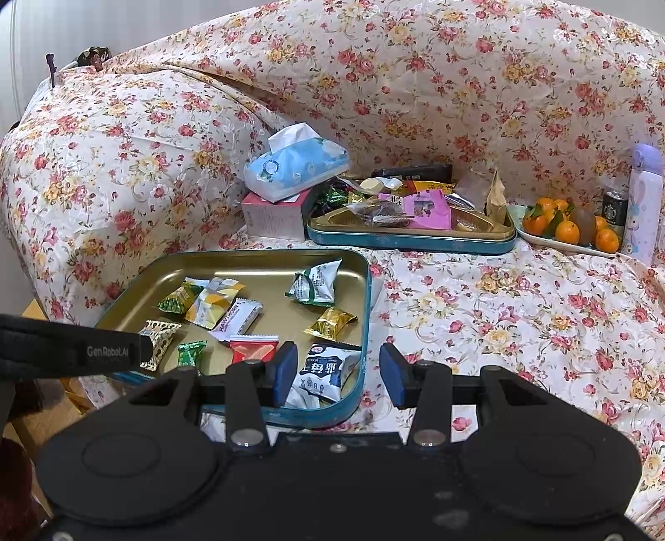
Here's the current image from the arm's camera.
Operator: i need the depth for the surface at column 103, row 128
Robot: 0.308 m
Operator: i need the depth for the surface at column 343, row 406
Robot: 0.209 m
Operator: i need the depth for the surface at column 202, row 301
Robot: 0.333 m
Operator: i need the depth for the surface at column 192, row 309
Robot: 0.335 m
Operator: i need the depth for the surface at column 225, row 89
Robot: 0.462 m
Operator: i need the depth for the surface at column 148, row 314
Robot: 0.341 m
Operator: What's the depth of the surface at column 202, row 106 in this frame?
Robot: 0.421 m
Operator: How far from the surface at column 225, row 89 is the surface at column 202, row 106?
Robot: 0.074 m
